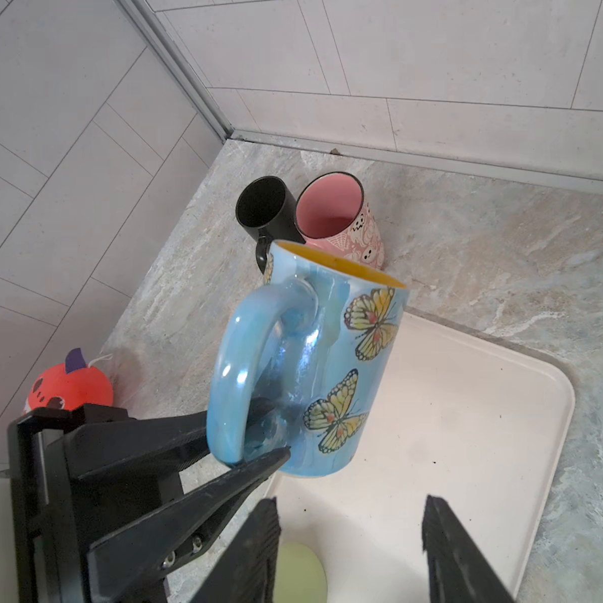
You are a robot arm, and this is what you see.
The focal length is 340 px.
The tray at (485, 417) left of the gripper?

no

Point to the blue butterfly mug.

(338, 366)

